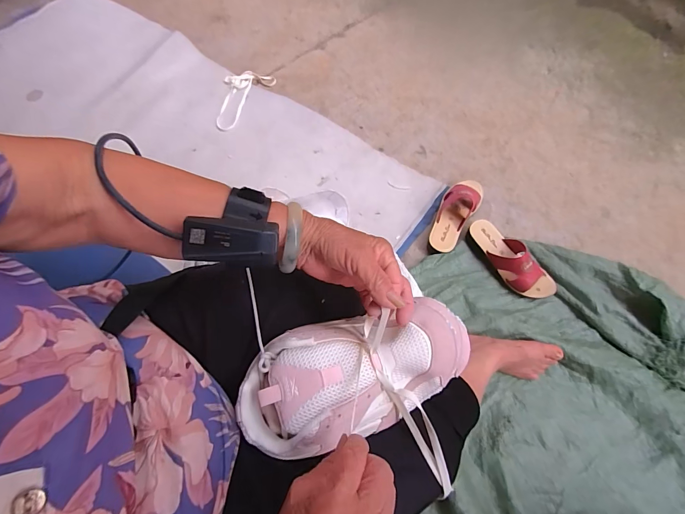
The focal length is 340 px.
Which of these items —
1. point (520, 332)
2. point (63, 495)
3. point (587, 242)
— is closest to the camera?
point (63, 495)

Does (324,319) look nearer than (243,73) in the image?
Yes

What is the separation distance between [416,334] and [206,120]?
1.004m

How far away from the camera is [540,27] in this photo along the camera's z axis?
119.3 cm

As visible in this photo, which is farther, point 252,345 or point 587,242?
point 587,242

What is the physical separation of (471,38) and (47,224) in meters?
1.421

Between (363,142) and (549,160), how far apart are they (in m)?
0.517

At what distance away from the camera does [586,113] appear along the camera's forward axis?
1.004 meters

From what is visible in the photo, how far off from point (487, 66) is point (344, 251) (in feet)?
3.900

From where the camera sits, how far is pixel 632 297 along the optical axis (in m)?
0.734

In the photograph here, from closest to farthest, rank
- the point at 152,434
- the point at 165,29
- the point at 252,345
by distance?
the point at 152,434, the point at 252,345, the point at 165,29

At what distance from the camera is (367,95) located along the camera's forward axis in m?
1.029

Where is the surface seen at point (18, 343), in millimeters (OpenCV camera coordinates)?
(-169, 45, 177)

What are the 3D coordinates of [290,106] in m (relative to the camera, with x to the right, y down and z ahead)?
(-0.154, -0.449, 1.016)

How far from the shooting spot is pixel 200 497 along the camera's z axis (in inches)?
11.20

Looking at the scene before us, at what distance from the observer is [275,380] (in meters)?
0.340

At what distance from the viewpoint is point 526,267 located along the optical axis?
0.731 meters

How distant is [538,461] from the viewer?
25.39 inches

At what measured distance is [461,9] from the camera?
1.286m

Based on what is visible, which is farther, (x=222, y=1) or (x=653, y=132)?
(x=222, y=1)

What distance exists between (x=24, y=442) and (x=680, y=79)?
1.568 meters

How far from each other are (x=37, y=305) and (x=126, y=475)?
0.397ft

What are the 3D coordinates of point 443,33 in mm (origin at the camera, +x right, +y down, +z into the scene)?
(369, -816, 1242)
